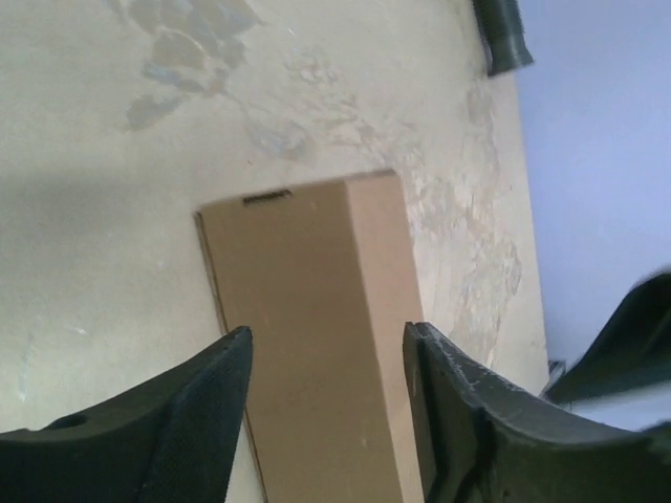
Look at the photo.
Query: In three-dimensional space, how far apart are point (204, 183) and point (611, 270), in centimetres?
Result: It's about 63 cm.
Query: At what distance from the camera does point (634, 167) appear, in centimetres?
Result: That's 60 cm.
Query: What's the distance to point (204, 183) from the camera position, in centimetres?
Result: That's 25 cm.
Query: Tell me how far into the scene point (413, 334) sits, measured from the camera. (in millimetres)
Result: 142 mm from the camera.
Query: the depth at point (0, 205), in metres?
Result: It's roughly 0.18 m from the lens.
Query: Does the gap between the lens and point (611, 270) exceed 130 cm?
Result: No.
